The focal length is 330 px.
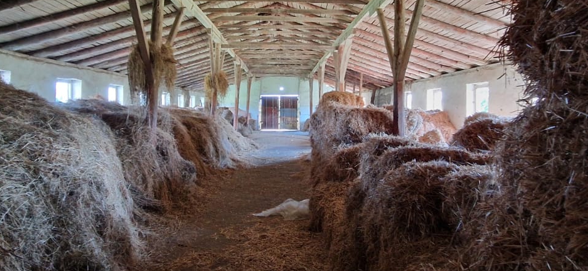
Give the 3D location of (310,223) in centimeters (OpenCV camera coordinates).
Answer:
(17, 94, 371)

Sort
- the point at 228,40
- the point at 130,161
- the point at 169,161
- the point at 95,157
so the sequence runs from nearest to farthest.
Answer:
the point at 95,157 → the point at 130,161 → the point at 169,161 → the point at 228,40

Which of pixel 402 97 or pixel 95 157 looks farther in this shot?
pixel 402 97

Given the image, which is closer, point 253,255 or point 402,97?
point 253,255

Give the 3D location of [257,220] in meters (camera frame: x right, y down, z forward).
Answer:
(-0.45, 1.00, 4.10)

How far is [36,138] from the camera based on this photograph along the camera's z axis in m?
2.45

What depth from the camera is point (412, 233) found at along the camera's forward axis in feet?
6.47

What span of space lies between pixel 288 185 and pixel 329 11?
3.90m

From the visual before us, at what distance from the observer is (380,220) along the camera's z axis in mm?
2188

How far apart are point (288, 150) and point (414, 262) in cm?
885

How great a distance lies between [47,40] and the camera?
21.8 ft

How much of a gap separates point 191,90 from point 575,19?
73.0ft

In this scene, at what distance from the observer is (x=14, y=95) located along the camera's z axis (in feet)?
8.67

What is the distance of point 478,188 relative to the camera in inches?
68.6

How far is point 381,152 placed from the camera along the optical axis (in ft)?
10.1

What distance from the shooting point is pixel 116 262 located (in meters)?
2.70

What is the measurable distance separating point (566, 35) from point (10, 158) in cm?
303

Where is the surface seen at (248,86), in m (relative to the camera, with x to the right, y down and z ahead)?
(-2.25, -2.44, 15.81)

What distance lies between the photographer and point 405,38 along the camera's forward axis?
497 cm

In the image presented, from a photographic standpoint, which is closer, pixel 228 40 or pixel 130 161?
pixel 130 161

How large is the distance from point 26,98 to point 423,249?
3243 mm

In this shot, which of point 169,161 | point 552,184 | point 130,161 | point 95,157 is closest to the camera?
point 552,184

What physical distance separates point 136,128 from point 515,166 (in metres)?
4.32
